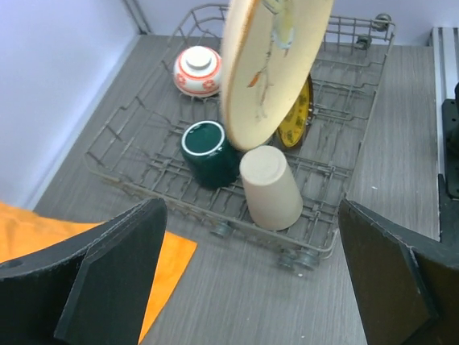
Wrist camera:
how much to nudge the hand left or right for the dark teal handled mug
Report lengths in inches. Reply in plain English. Estimate: 3.0 in to the left.
